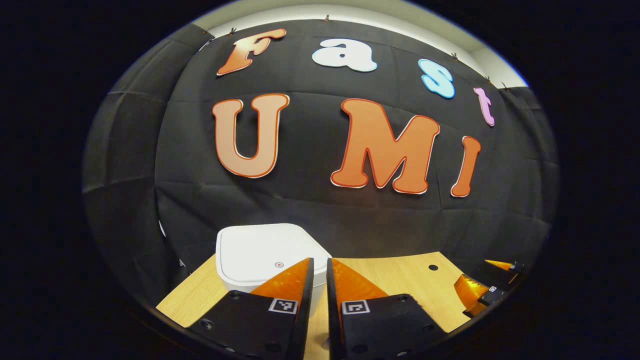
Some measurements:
Of the pair the spot at (390,198) and the spot at (405,137), the one farther out is the spot at (390,198).
Seen from the camera, the spot at (362,220) lies at a depth of 23.1 in.
The spot at (321,194) has a depth from the camera of 21.6 in.
The segment joining the spot at (287,155) and the spot at (405,137) has a length of 15.7 in.
